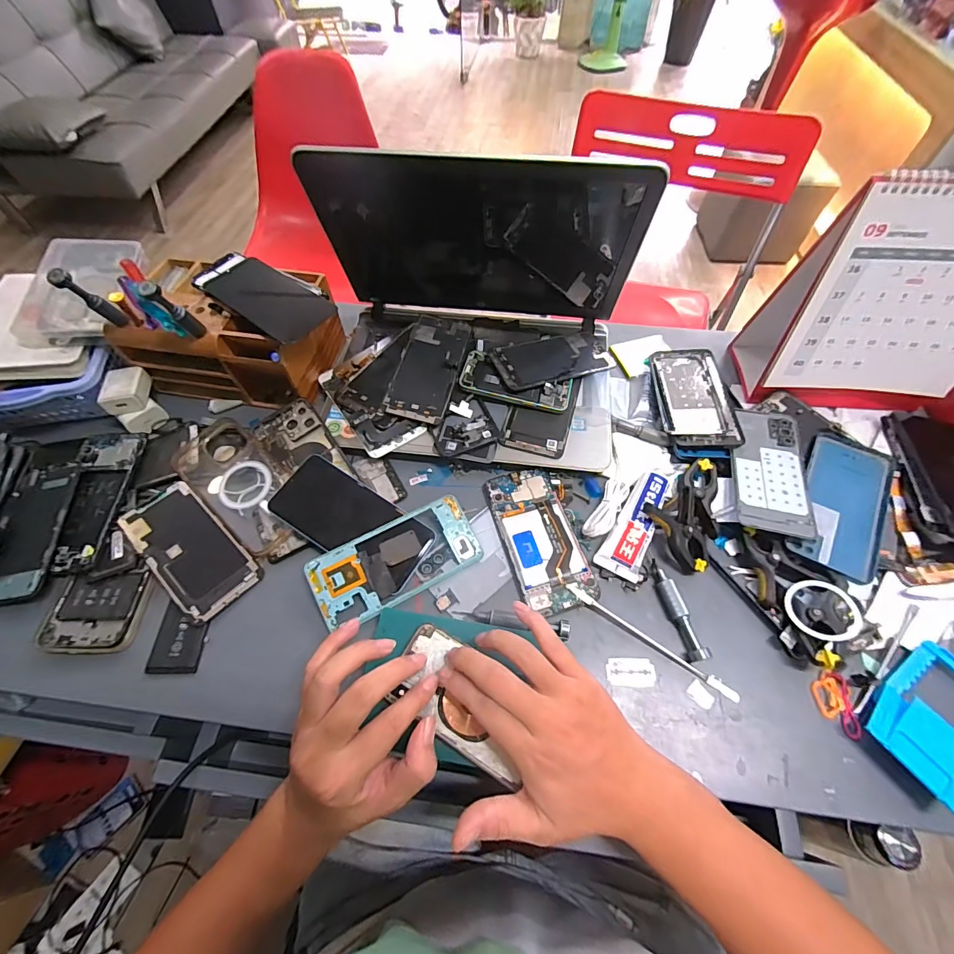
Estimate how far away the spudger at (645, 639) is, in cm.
38.1
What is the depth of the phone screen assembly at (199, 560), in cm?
42.5
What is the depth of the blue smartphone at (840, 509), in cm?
42.9
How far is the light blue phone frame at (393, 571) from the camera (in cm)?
41.0
